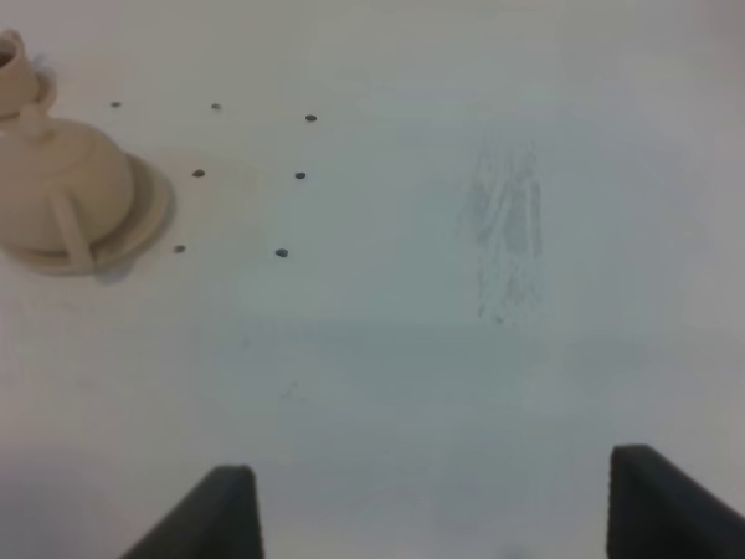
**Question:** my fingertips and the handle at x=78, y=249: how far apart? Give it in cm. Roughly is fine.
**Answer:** 39 centimetres

